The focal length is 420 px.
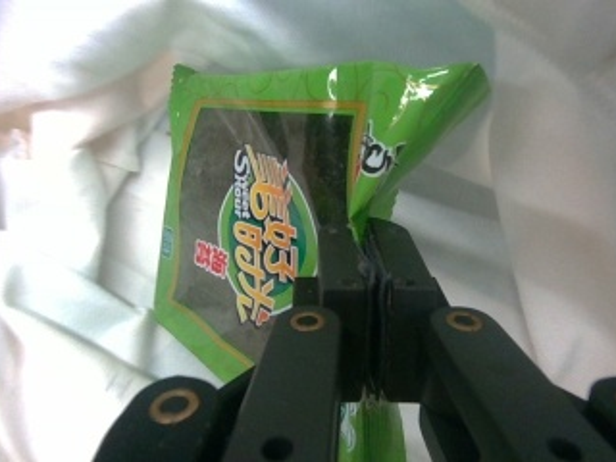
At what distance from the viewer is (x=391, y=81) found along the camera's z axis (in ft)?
0.291

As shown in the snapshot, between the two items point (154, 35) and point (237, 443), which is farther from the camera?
point (154, 35)

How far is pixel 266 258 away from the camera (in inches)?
5.04

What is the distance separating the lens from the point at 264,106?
0.123 metres

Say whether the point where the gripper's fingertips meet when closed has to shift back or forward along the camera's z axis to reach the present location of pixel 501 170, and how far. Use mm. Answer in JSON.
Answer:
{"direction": "forward", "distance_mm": 34}

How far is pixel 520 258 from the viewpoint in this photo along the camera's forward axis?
156 mm

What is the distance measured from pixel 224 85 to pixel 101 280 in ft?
0.415

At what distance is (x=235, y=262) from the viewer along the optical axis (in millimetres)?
144

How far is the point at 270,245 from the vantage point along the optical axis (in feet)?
0.412

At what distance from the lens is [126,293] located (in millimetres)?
209

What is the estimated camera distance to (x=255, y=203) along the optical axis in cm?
13.2

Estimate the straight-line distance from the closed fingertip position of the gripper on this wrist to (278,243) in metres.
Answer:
0.024

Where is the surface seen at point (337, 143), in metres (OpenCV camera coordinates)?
(0.007, -0.021, 0.099)

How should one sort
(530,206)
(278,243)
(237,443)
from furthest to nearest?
(530,206), (278,243), (237,443)

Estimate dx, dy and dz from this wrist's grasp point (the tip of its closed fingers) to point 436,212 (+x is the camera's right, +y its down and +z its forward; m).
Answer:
(0.040, -0.014, 0.062)

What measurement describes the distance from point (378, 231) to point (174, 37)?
0.370ft

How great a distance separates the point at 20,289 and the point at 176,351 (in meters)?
0.068

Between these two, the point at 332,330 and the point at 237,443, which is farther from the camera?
the point at 332,330

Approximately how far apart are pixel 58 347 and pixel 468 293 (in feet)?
0.528

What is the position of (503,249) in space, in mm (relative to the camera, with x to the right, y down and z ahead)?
(76, 7, 159)

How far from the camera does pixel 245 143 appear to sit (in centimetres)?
13.5

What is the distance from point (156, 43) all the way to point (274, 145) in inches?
2.90

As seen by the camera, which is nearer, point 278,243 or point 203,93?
point 278,243

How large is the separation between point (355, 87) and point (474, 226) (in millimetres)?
96

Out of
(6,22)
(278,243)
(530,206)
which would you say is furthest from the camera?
(6,22)

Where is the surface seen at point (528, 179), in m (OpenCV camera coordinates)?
(0.077, -0.018, 0.143)

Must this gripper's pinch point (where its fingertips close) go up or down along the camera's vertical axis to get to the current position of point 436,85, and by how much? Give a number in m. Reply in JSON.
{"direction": "up", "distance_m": 0.036}
